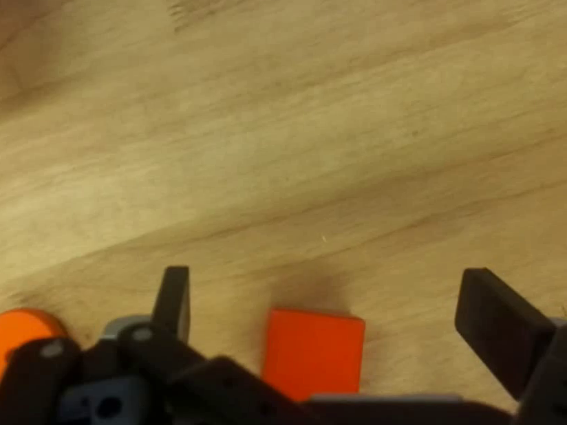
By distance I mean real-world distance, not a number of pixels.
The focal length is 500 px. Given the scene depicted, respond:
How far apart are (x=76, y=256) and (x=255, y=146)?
0.286 feet

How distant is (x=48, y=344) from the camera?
0.332ft

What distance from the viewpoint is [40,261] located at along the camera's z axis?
200 millimetres

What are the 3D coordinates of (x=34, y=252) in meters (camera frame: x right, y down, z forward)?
(-0.104, 0.016, 0.201)

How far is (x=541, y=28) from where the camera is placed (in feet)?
0.717

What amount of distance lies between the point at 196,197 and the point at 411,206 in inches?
3.41

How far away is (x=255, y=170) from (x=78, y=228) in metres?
0.078

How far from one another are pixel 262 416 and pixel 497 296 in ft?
0.288

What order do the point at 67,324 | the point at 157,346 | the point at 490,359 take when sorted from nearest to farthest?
the point at 157,346
the point at 490,359
the point at 67,324

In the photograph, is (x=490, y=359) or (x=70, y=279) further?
(x=70, y=279)

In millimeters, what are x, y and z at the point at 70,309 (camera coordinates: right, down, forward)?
(-87, 40, 199)

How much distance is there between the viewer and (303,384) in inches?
6.73

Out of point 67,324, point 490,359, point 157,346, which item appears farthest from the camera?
point 67,324

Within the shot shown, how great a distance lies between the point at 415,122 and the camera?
212 mm

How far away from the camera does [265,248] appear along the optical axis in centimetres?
20.4

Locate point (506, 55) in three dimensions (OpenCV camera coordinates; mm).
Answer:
(89, -63, 217)

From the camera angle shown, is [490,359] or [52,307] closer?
[490,359]

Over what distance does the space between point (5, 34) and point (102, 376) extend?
17.6cm

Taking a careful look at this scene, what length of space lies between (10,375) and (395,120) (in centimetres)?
16.9

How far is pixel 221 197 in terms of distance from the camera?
0.206 meters

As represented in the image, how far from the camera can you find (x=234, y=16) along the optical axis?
0.215 meters

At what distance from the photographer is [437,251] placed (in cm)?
20.6

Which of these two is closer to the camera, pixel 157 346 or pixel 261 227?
pixel 157 346
